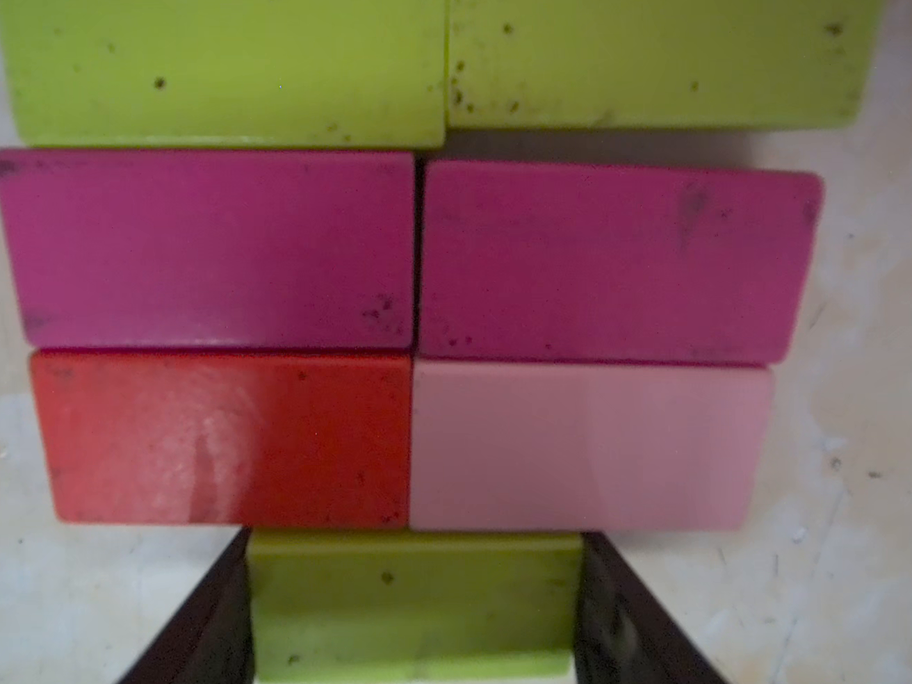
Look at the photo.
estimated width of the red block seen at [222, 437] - 0.029 metres
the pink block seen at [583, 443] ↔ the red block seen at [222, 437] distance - 0.060 metres
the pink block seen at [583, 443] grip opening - 0.029 metres
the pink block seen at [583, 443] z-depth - 0.079 metres
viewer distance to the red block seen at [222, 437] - 0.077 metres
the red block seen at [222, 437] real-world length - 0.060 metres
